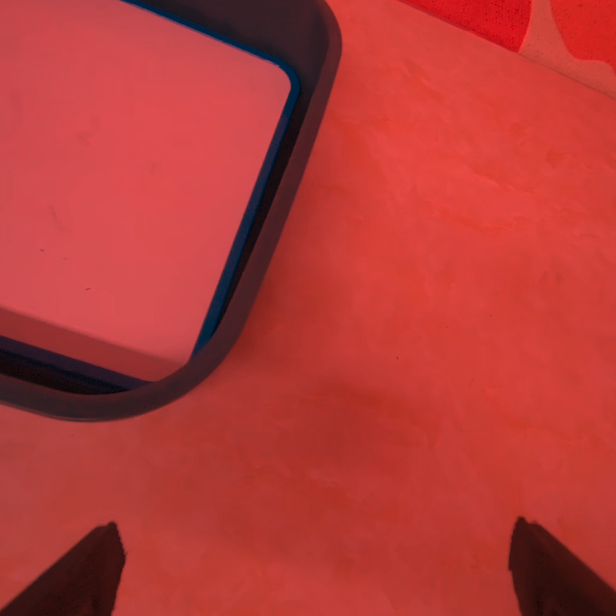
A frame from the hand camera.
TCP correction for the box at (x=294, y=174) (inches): 0.3 left and 2.4 up
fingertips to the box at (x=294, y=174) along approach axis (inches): 5.2
